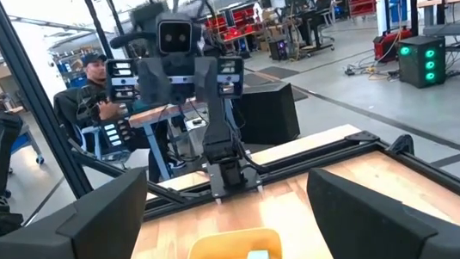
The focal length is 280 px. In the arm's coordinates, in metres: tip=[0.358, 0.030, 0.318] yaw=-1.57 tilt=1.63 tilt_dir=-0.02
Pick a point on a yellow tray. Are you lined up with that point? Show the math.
Yellow tray: pixel (219, 249)
Going straight down, the gripper lands: below the picture
Gap right in the picture ≈ -0.068 m
Gap up in the picture ≈ 0.299 m
Picture right, in the arm's axes = (cos(yaw), sin(yaw)) = (cos(-1.57), sin(-1.57)) = (0.001, -1.000)
Picture up, in the arm's axes = (-sin(yaw), cos(yaw)) = (1.000, 0.001)
Move = gap right × picture right + gap up × picture up = -0.068 × (0.001, -1.000) + 0.299 × (1.000, 0.001) = (0.299, 0.068) m
Target = tip + move = (0.358, 0.030) + (0.299, 0.068) = (0.657, 0.098) m
Distance to move = √(0.299² + 0.068²) = 0.307 m
Lined up (within 0.02 m)? 0.307 ≥ 0.02, so no
